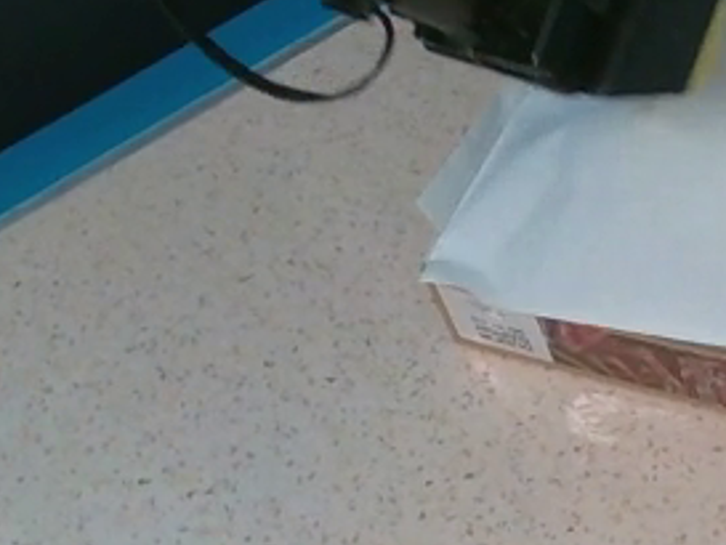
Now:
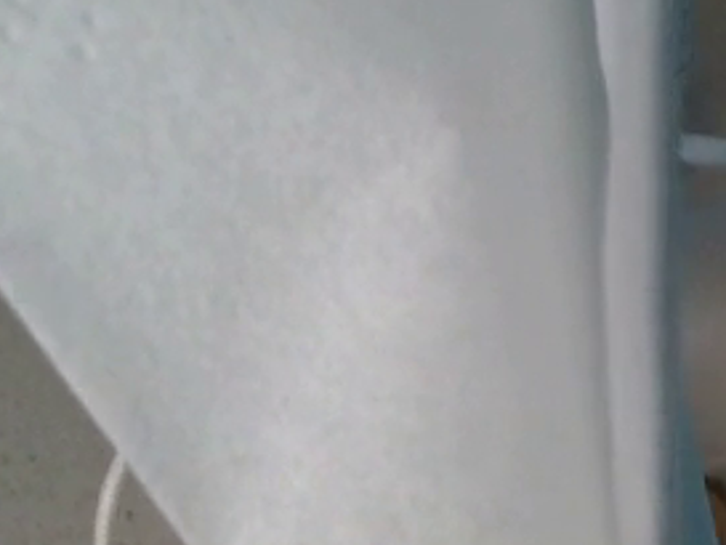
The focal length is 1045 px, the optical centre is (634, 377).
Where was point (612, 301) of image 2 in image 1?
moved
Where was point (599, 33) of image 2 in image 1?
moved
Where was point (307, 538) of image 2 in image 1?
moved
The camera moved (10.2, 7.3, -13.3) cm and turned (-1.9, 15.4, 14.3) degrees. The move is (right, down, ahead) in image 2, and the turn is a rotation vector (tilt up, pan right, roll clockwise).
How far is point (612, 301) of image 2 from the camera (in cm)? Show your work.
Match in image 1: it moved, so can't triangulate
Estimated depth ≈ 6.0 cm
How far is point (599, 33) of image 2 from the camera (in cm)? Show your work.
Match in image 1: it moved, so can't triangulate
Estimated depth ≈ 6.1 cm
